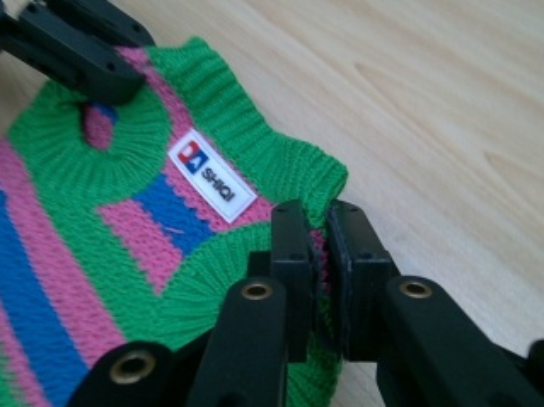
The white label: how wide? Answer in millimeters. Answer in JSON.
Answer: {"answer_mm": 14}
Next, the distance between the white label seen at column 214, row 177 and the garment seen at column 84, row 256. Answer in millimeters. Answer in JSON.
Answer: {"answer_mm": 48}
